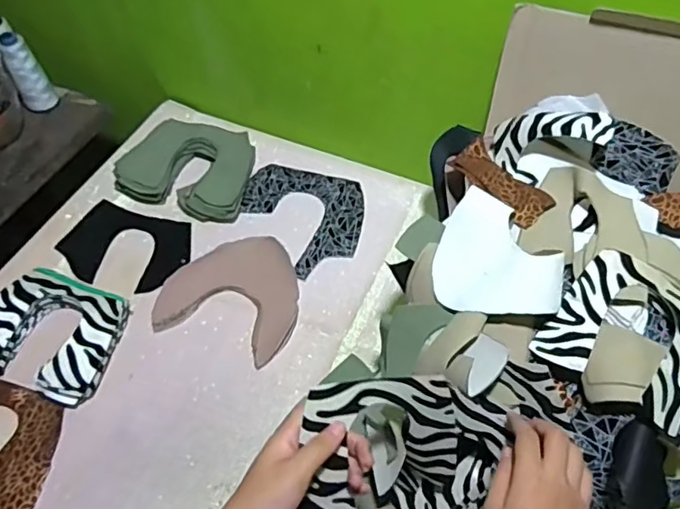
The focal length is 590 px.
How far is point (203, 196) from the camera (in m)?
0.792
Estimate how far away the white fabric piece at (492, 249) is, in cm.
56.3
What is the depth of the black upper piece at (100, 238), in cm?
75.8
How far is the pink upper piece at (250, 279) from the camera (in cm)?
72.6
